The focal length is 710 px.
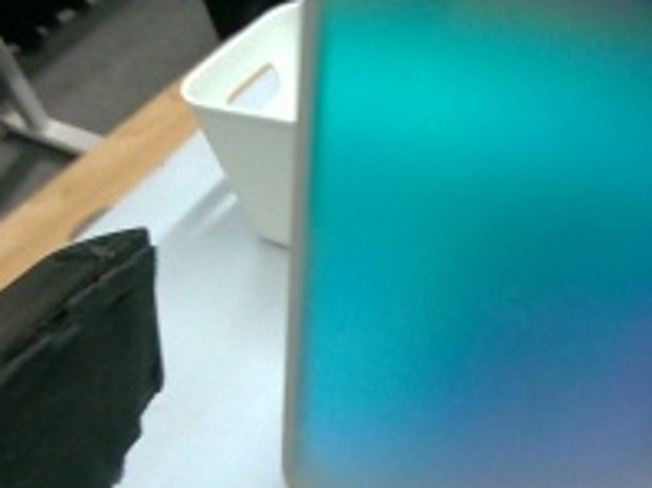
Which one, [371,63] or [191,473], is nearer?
[371,63]

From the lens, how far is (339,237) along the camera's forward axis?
0.342 ft

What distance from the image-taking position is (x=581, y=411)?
0.381 ft

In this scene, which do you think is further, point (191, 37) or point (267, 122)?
point (191, 37)

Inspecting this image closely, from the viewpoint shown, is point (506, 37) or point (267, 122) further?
point (267, 122)

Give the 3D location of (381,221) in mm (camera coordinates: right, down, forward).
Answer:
(8, -3, 103)

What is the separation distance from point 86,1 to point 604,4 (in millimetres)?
2549

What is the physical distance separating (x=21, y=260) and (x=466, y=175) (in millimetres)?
423

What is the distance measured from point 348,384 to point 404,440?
0.015m

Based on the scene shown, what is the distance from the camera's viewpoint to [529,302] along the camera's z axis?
0.107 m

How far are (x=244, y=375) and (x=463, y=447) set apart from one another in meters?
0.218

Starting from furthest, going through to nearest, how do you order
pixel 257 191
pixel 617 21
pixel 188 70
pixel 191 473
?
pixel 188 70 → pixel 257 191 → pixel 191 473 → pixel 617 21

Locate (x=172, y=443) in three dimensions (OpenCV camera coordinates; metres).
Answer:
(-0.065, 0.085, 0.311)

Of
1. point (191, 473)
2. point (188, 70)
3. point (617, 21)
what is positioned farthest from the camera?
point (188, 70)

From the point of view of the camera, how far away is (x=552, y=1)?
89mm

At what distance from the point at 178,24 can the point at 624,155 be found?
2.249 metres

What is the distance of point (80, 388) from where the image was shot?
0.072m

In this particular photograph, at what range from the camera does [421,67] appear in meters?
0.093

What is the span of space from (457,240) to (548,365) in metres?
0.028

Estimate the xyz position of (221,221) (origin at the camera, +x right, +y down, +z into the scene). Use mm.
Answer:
(-58, -13, 414)

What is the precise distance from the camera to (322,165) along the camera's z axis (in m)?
0.100

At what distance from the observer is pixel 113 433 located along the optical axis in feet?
0.256

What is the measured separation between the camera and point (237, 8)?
59.84 inches
